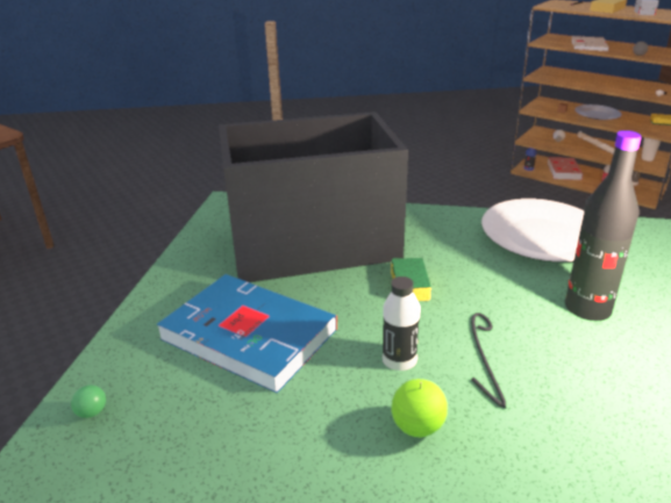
Can you see whether the surface at (378, 135) or the bottle near (605, 237) is farther from the camera? -> surface at (378, 135)
Going by depth from the camera, is the sponge near (415, 273) the nearer one relative to the ball near (87, 401)? Reply YES or NO. -> NO
Is the separation between the surface at (172, 399) and the camera under 1000 millimetres? Reply YES or NO. -> YES
Find the distance between the surface at (218, 250) and the camera. I need it in millimetres. Roughly is fine. Number only. -> 1107
In terms of distance to the camera, which is greater: the plate near (535, 228) or the surface at (216, 352)? -> plate near (535, 228)
Say the depth of the surface at (330, 148). I need it in millimetres. Roughly is fine. Number only. -> 1115
Find the depth of the surface at (392, 359). I need it in millimetres. Roughly is fine. Number only. -> 815
The surface at (163, 242) — depth (millimetres)? Roughly is fine. Number only. -> 2317
